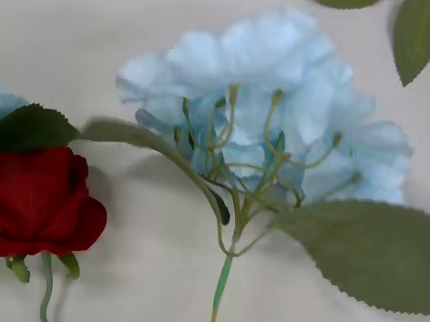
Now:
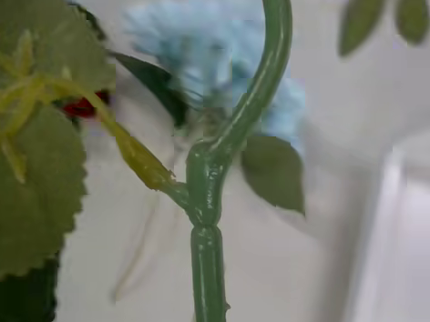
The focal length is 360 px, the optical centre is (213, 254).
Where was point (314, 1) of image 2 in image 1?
[333, 16]
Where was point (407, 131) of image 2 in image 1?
out of view
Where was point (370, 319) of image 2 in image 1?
out of view
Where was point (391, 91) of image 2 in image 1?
out of view
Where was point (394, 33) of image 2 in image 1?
out of view
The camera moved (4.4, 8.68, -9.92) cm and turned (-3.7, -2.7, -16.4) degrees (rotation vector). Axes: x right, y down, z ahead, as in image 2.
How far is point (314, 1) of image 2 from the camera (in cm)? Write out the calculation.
In image 1: (333, 16)
Lens distortion: too large to triangulate
Estimated depth ≈ 32.4 cm
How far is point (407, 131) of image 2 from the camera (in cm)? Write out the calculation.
In image 1: out of view, so can't triangulate
Estimated depth ≈ 31.6 cm
